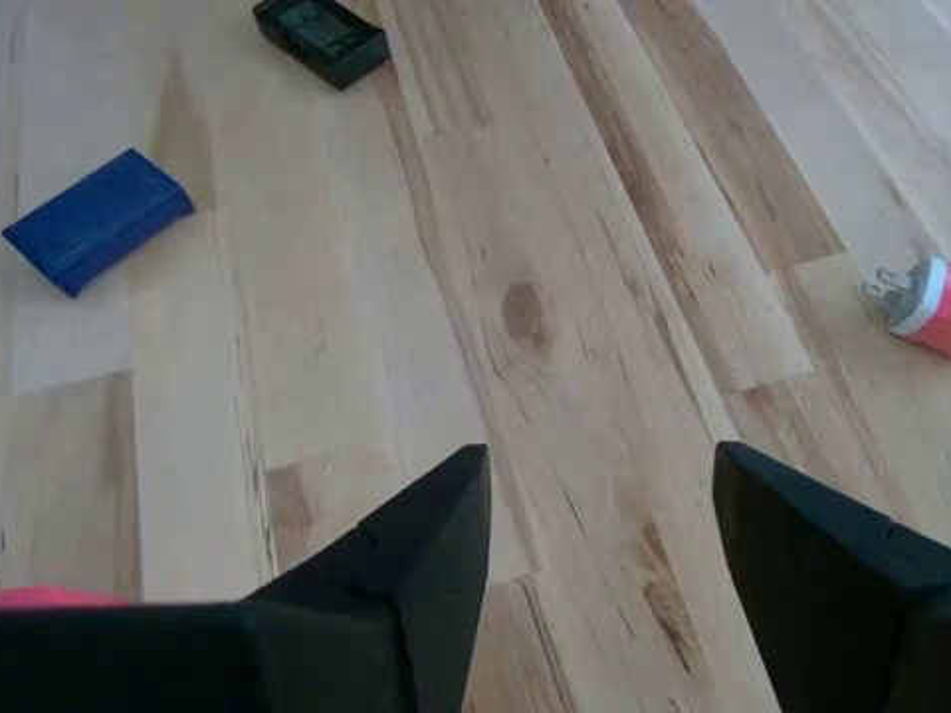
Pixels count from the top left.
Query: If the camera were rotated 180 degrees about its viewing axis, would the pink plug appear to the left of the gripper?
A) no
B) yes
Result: B)
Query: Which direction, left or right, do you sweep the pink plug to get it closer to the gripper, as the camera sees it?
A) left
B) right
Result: A)
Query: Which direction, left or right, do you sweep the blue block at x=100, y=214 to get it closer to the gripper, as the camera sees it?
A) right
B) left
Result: A)
